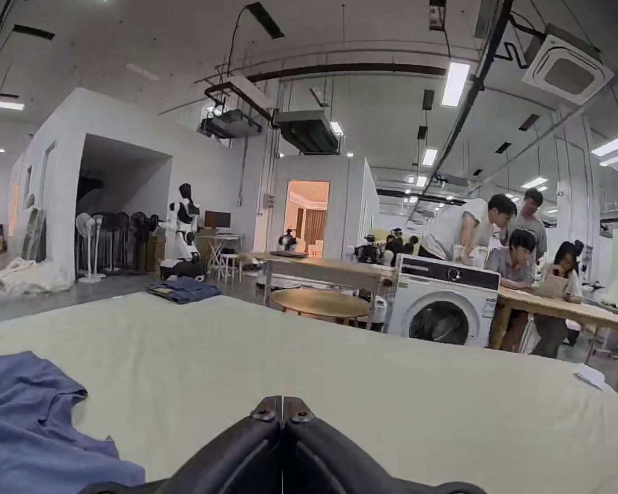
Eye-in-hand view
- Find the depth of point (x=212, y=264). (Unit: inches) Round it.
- about 177 in
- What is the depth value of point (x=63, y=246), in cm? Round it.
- about 251 cm
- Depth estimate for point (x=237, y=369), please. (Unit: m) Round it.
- about 0.49 m
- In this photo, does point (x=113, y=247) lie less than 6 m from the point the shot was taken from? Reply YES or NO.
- YES
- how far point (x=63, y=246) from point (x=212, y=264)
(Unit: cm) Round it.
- about 264 cm
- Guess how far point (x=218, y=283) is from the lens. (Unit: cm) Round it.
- about 397 cm
